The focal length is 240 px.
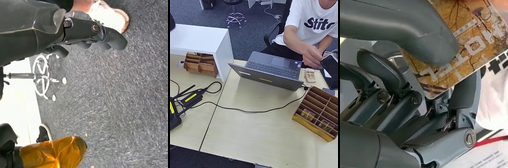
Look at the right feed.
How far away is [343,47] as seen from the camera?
1402 millimetres

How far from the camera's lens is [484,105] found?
773mm

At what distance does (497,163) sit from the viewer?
5764 mm

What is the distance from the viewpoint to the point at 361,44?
4.897ft

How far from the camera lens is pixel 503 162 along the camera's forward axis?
570.1 cm

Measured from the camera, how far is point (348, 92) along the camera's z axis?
52.47 inches
